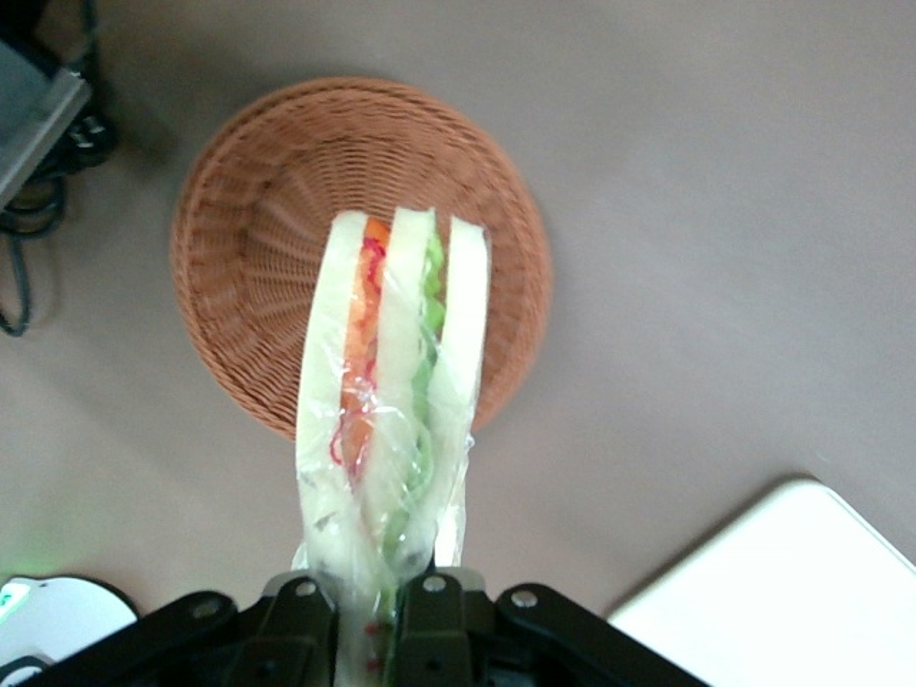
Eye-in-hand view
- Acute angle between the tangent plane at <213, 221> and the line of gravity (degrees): 32
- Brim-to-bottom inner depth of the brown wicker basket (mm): 45
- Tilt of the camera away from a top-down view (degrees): 19
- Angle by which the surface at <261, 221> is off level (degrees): 3
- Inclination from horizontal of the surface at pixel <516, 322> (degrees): 60
